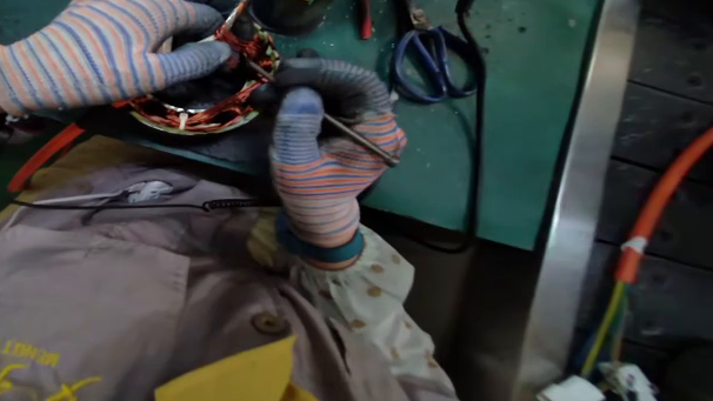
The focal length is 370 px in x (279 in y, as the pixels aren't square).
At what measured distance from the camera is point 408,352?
38.3 cm

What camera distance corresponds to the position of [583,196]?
0.466 m

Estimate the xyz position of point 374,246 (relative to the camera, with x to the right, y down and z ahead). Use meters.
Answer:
(0.010, 0.044, 0.336)

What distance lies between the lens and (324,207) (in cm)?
26.0

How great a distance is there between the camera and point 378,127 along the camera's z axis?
0.211 m

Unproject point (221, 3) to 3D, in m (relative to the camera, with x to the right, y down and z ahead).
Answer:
(-0.065, -0.144, 0.179)

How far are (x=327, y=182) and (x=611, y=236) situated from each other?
0.358 m

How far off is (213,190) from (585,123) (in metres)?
0.364

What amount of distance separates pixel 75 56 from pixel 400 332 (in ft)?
1.225

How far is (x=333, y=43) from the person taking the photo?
325 millimetres

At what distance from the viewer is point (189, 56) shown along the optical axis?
0.162 m

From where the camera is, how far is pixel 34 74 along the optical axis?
4.65 inches

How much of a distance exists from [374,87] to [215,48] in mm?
88

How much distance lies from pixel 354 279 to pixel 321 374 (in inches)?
3.35

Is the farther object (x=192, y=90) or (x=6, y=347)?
(x=192, y=90)

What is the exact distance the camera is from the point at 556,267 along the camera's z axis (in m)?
0.459

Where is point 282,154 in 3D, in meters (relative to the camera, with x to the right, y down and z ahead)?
(-0.036, -0.031, 0.210)

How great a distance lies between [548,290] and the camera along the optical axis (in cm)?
45.5

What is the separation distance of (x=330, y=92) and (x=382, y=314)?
0.755 ft
